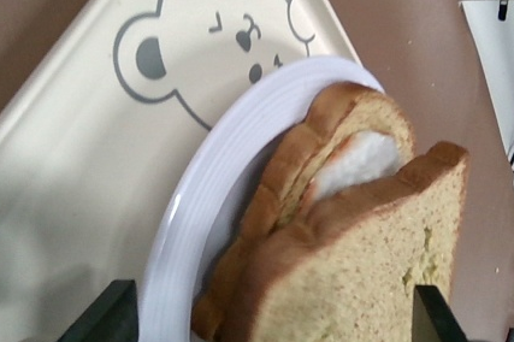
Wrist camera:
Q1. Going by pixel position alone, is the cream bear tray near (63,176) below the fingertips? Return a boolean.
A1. false

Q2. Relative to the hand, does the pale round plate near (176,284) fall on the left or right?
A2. left

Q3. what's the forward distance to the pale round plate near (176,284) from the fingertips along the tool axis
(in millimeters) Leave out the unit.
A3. 7

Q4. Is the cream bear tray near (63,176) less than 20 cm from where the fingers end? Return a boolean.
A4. true

